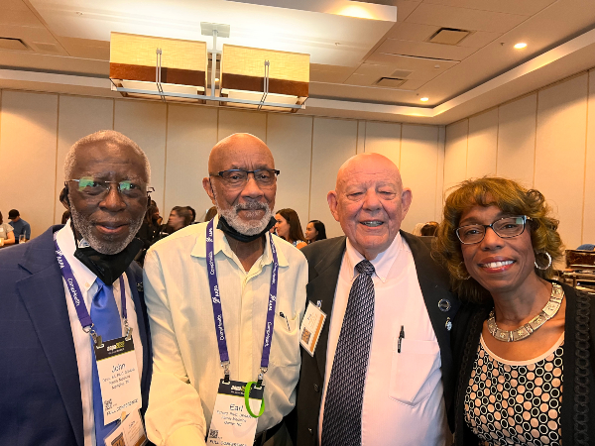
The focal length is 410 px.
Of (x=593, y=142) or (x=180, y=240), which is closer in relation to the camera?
(x=180, y=240)

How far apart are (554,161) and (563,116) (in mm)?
730

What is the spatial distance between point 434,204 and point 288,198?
381 cm

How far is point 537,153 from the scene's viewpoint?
290 inches

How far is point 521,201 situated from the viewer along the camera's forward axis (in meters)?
1.63

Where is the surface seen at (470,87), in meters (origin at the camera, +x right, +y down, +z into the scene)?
(3.41, -2.67, 8.16)

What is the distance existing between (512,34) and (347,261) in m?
5.31

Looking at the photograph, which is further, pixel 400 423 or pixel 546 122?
pixel 546 122

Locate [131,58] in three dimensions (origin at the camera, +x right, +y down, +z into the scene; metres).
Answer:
(-1.94, -1.91, 4.84)

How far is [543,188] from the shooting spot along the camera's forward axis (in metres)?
7.34

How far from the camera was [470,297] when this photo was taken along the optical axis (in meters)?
1.89

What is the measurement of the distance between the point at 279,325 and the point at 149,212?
13.6 ft

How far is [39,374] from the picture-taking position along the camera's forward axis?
4.41 ft

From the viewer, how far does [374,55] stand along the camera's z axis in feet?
21.7

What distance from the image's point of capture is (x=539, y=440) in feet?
4.77

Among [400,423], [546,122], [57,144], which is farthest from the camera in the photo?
[57,144]

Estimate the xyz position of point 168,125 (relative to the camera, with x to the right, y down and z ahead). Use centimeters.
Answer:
(-292, -220, 934)

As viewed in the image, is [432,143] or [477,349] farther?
[432,143]

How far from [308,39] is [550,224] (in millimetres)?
4552

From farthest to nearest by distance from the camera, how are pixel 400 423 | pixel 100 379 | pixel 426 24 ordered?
pixel 426 24
pixel 400 423
pixel 100 379

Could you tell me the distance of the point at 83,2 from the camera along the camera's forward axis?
4520 mm

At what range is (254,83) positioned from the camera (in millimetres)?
5156

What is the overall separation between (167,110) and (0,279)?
8614mm
